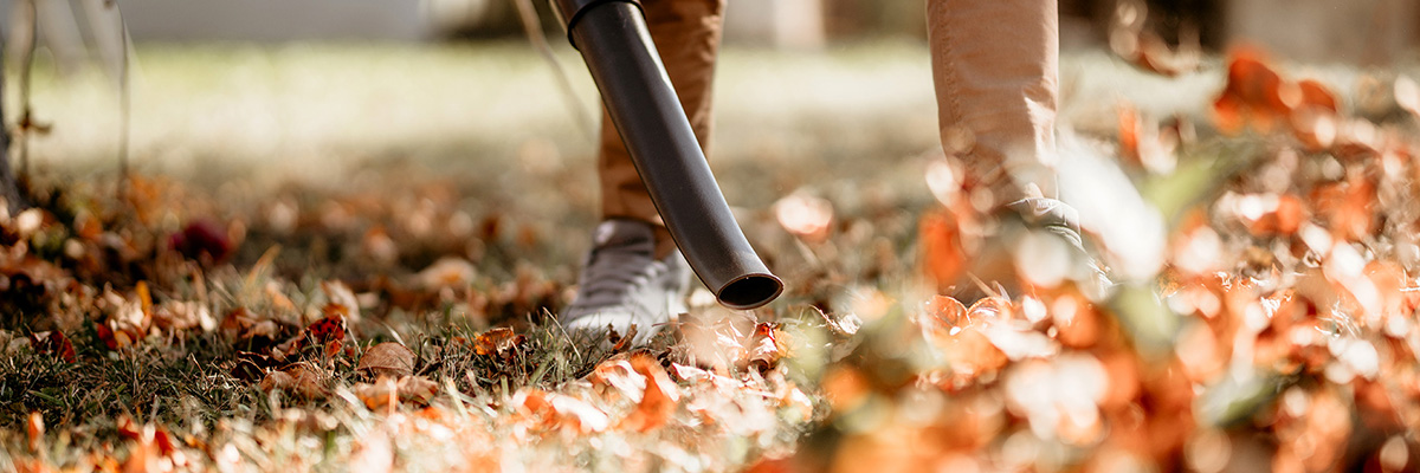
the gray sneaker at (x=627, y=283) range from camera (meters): 1.49
